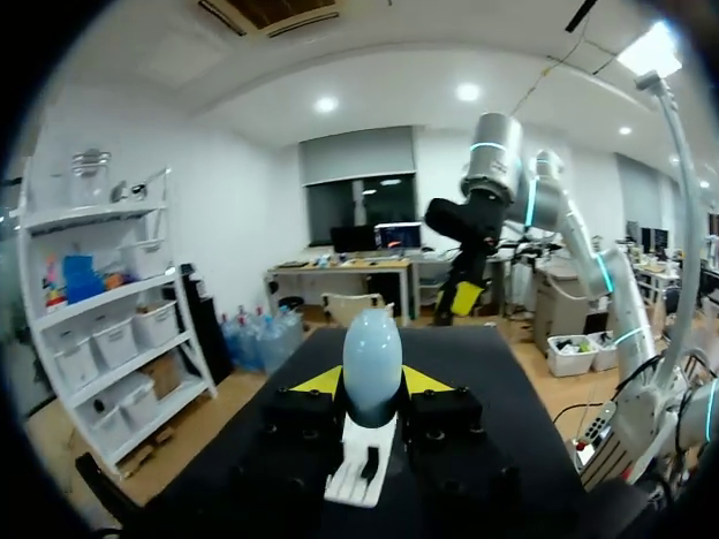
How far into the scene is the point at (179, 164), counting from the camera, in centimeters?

156.4 cm.

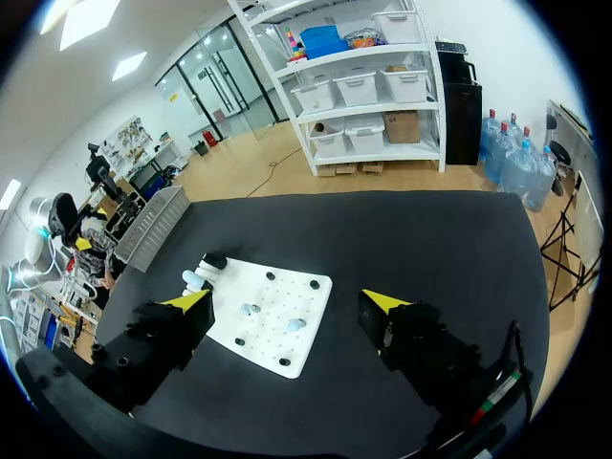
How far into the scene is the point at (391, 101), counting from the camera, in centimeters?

108.9 cm.

